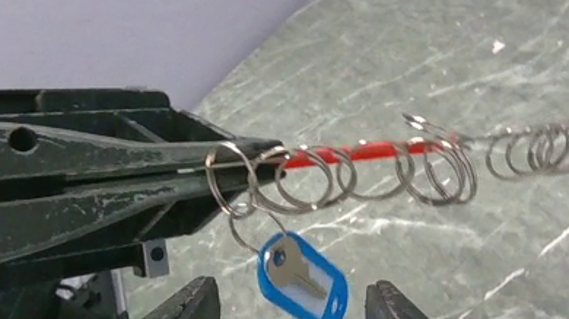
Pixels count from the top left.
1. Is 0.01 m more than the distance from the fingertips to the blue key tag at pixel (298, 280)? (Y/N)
N
